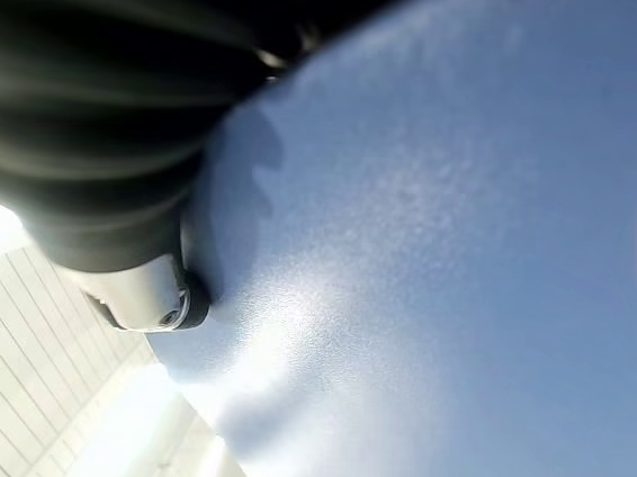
[INFO] closer: the spot at pixel (406, 222) or the spot at pixel (59, 172): the spot at pixel (59, 172)
[INFO] the spot at pixel (199, 356) observed depth: 129 mm
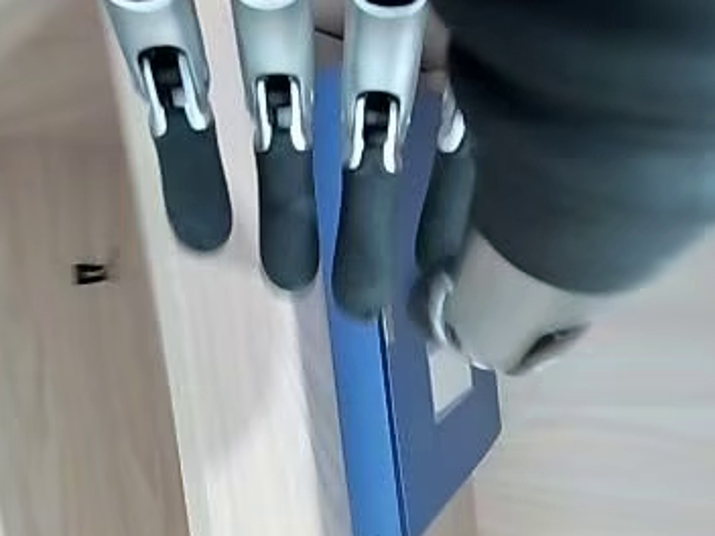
[INFO] closer: the spot at pixel (711, 486) or the spot at pixel (311, 374): the spot at pixel (311, 374)
[INFO] the spot at pixel (380, 1) observed depth: 120 mm
